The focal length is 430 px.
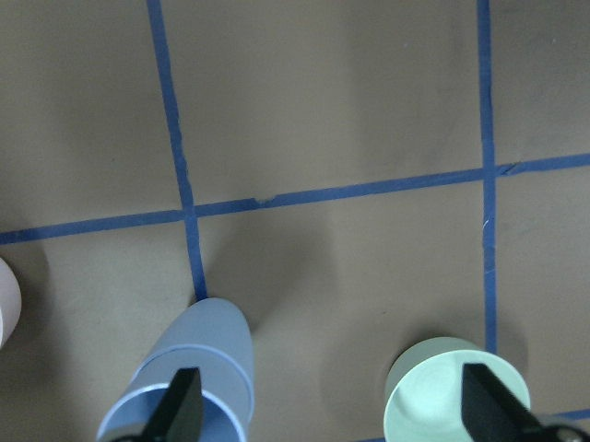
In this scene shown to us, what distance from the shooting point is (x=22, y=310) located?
1.179 ft

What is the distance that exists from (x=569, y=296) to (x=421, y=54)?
0.245m

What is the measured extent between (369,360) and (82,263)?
0.846 feet

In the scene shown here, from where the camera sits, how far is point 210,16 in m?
0.314

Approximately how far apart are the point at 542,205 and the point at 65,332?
415 mm

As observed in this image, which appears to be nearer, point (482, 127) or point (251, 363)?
point (251, 363)

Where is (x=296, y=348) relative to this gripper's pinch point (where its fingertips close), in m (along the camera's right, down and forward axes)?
(-0.012, 0.054, 0.216)

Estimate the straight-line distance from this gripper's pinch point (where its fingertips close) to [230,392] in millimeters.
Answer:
98

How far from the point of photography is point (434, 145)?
341mm

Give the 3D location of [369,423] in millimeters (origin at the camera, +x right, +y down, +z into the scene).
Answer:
(67, 186, 395)

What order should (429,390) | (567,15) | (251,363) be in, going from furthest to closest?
(429,390)
(567,15)
(251,363)

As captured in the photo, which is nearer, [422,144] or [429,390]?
[422,144]

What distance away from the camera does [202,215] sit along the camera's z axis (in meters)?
0.347

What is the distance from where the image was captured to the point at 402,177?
345mm

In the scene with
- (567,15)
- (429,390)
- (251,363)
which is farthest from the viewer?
(429,390)

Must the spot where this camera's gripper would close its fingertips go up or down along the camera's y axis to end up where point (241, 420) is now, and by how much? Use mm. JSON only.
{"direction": "down", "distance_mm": 49}

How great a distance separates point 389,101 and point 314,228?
11.6 cm

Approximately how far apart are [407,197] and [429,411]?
0.200 m

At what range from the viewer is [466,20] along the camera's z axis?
32.0 cm

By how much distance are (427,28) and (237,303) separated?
26.5 centimetres

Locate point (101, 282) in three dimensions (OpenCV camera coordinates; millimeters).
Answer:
(-162, 51, 357)

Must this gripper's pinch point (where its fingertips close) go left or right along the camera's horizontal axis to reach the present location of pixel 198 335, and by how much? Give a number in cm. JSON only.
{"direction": "left", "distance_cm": 7.6}

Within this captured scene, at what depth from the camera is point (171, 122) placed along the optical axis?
331mm

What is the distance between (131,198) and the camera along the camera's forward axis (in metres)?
0.343

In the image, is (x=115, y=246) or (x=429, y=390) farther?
(x=429, y=390)

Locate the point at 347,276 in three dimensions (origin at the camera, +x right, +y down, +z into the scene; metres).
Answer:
(0.042, 0.047, 0.363)

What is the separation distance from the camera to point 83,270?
354 millimetres
